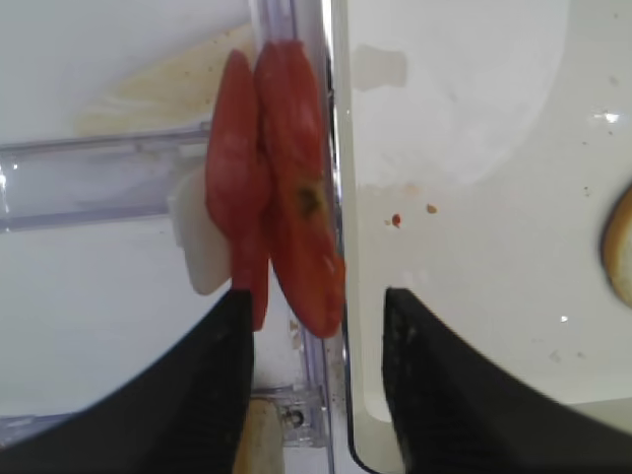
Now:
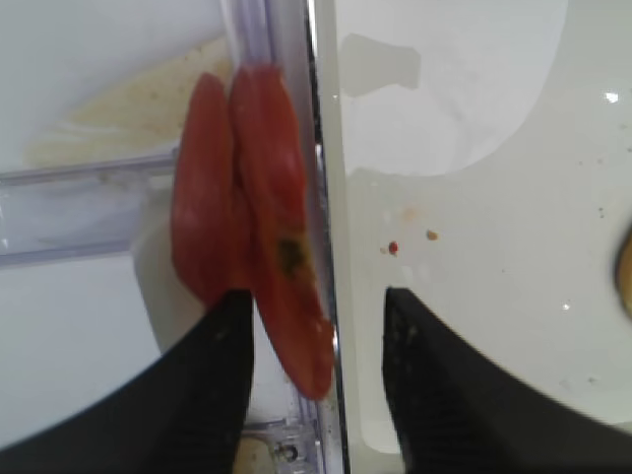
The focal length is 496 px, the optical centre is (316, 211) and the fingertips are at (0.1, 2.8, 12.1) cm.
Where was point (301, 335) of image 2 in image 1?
[315, 274]
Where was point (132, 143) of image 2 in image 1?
[165, 117]
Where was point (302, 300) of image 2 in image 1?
[317, 242]
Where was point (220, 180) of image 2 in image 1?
[248, 135]
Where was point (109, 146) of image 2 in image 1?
[143, 120]
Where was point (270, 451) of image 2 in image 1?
[278, 415]
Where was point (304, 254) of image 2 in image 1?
[320, 201]
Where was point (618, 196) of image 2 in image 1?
[604, 173]
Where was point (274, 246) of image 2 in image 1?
[293, 195]
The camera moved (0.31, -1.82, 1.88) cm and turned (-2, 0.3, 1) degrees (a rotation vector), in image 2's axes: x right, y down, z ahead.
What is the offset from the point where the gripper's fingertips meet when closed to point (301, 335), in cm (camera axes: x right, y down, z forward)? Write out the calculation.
In image 1: (315, 274)
Lens distortion: small
Corrected for the turn = (315, 274) rotated by (2, -0.3, -1) degrees = (313, 257)
Parallax in y = 257 - 335 = -78 px
Pixels from centre = 257 - 211 = 46 px
Depth = (focal length × move down - pixels from centre × move ahead) / parallax = (496 × (-1.82) - 46 × 1.88) / (-78) = (-902.72 - 86.48) / (-78) = -989.2 / (-78) = 12.7 cm
Right of the camera = (x - centre x) × depth / focal length = (301 - 316) × 12.7 / 496 = -0.4 cm
Down from the camera = (y - centre y) × depth / focal length = (335 - 211) × 12.7 / 496 = 3.2 cm
From the fingertips = (right, down, depth) - fingertips = (-0.4, 3.2, 12.7) - (0.1, 2.8, 12.1) = (-0.5, 0.4, 0.6) cm
Is that point where the fingertips would close? yes
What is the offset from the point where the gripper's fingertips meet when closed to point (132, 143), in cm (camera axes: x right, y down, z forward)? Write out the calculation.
In image 1: (165, 117)
Lens distortion: small
Corrected for the turn = (165, 117) rotated by (2, -0.3, -1) degrees = (159, 101)
Parallax in y = 101 - 143 = -42 px
Pixels from centre = 101 - 211 = -110 px
Depth = (focal length × move down - pixels from centre × move ahead) / parallax = (496 × (-1.82) - (-110) × 1.88) / (-42) = (-902.72 - (-206.8)) / (-42) = -695.92 / (-42) = 16.6 cm
Right of the camera = (x - centre x) × depth / focal length = (132 - 316) × 16.6 / 496 = -6.2 cm
Down from the camera = (y - centre y) × depth / focal length = (143 - 211) × 16.6 / 496 = -2.3 cm
From the fingertips = (right, down, depth) - fingertips = (-6.2, -2.3, 16.6) - (0.1, 2.8, 12.1) = (-6.3, -5.1, 4.5) cm
Is that point where the fingertips would close? no
